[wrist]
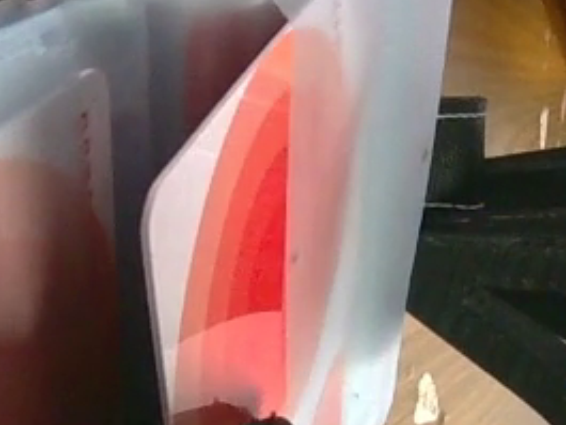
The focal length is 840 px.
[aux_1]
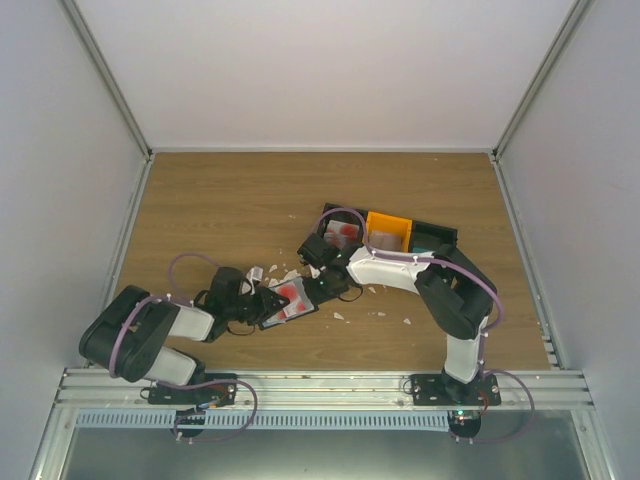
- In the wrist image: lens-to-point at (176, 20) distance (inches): 2.9
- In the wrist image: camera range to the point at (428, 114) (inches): 5.1
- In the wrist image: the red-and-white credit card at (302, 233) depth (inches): 3.9
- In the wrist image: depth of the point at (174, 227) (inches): 2.9
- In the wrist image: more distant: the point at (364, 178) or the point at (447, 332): point at (447, 332)
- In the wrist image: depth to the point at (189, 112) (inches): 3.1
